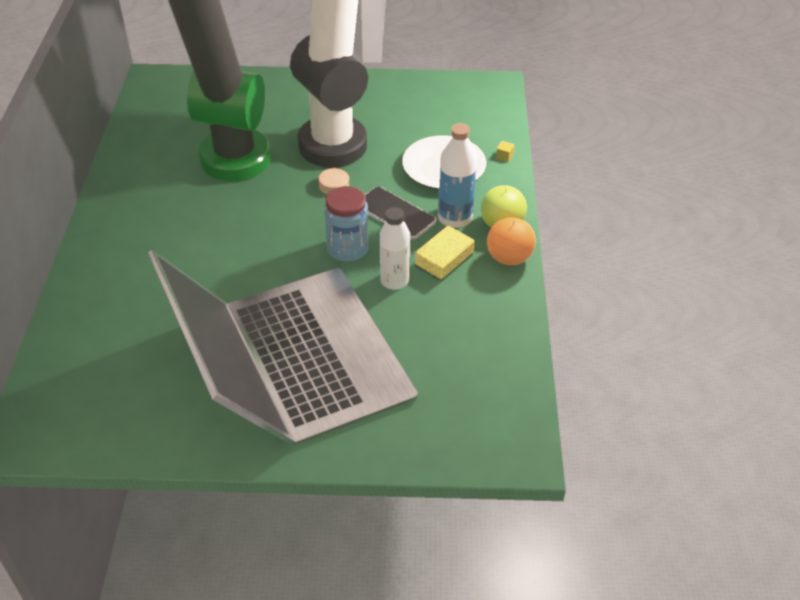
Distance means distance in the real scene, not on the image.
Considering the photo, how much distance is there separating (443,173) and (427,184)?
0.127 meters

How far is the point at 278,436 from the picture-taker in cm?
140.6

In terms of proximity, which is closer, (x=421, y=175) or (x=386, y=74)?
(x=421, y=175)

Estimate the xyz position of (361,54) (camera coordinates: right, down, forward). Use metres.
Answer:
(-0.134, -0.857, 3.419)

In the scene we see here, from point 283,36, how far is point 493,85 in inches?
63.55

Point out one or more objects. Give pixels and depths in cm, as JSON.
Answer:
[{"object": "jar", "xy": [346, 223], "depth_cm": 163.9}]

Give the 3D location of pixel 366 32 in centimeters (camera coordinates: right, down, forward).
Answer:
(-11.3, -90.0, 329.4)

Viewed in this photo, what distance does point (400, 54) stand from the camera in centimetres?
342.0

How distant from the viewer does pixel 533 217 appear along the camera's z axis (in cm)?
179.3

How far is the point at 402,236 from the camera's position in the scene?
1.587 m

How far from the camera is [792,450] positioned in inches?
89.46

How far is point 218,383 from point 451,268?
0.518 metres

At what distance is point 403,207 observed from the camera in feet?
5.899

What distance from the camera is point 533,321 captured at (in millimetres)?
1615

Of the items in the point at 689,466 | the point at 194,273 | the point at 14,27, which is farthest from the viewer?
the point at 14,27

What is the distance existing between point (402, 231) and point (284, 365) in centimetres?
28.7

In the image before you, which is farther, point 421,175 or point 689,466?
point 689,466

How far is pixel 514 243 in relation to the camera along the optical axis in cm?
165.2
